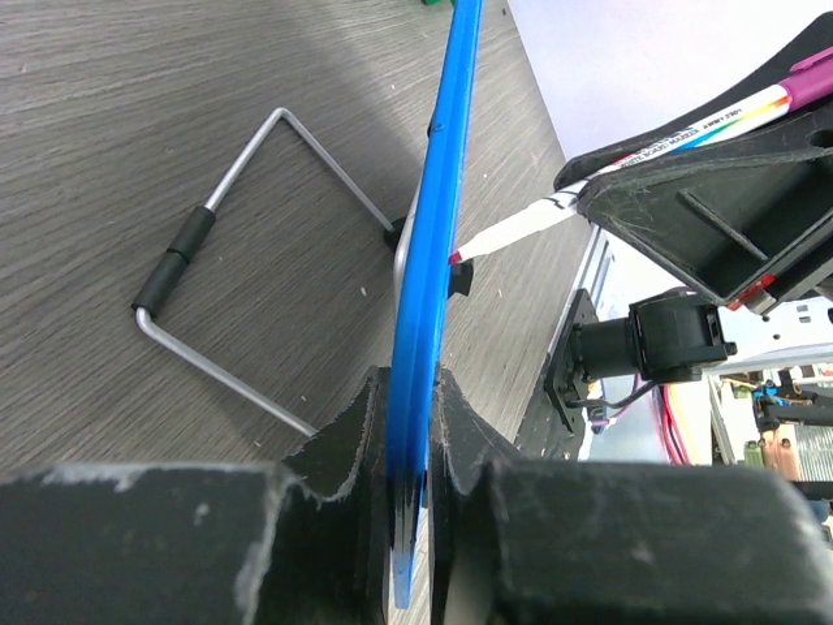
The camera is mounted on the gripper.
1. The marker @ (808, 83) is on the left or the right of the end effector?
right
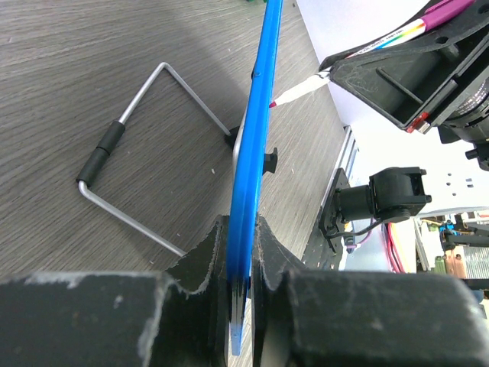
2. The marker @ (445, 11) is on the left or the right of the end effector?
right
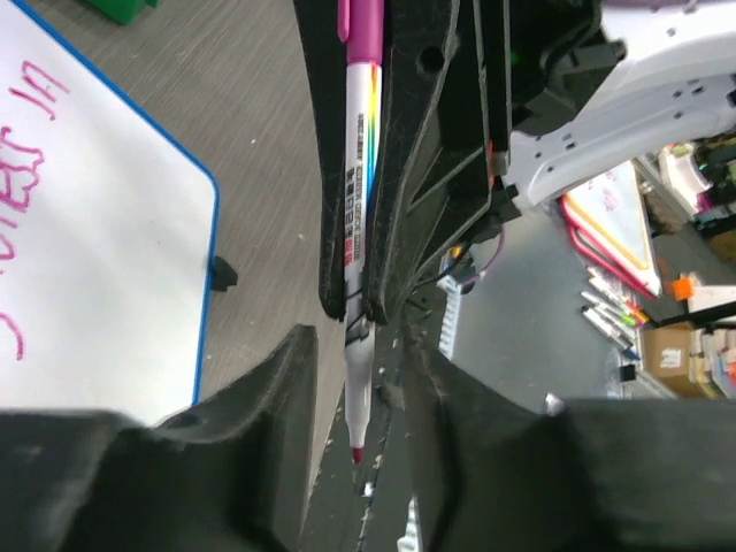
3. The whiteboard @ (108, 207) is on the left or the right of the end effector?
left
